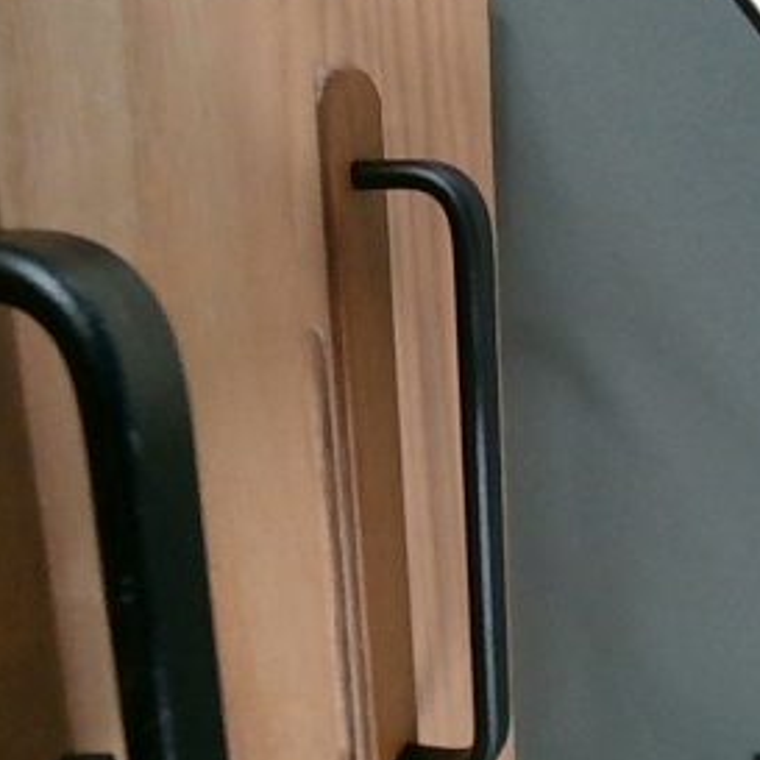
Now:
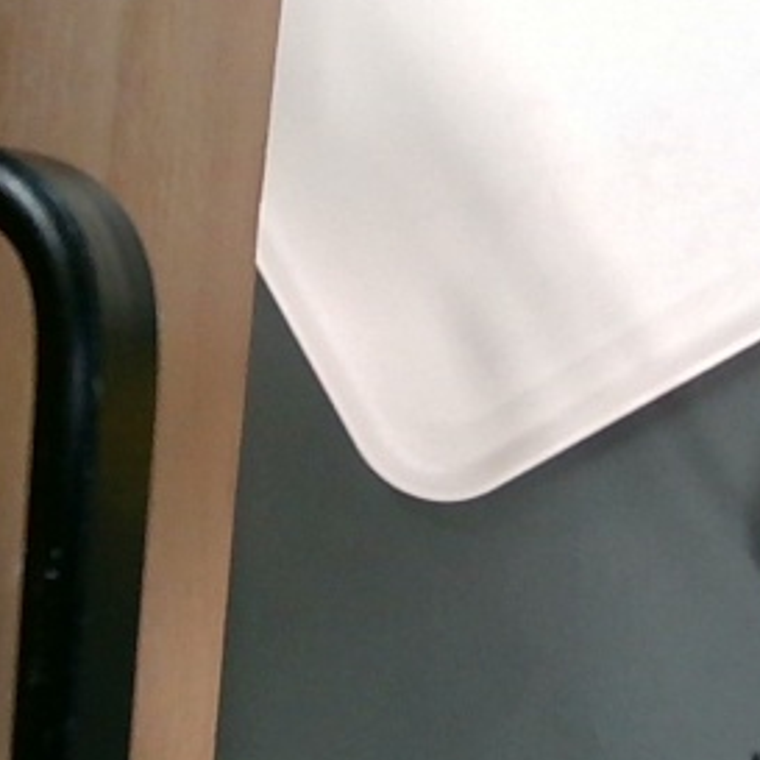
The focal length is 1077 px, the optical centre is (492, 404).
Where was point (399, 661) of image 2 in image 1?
out of view
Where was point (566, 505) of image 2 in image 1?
out of view
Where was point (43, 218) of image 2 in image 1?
moved
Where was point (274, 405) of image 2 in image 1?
out of view
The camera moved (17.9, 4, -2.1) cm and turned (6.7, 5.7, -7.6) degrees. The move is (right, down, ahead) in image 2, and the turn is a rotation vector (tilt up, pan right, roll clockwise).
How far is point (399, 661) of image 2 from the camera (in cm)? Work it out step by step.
Match in image 1: out of view, so can't triangulate
Estimated depth ≈ 38.2 cm
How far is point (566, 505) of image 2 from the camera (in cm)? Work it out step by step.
Match in image 1: out of view, so can't triangulate
Estimated depth ≈ 36.3 cm
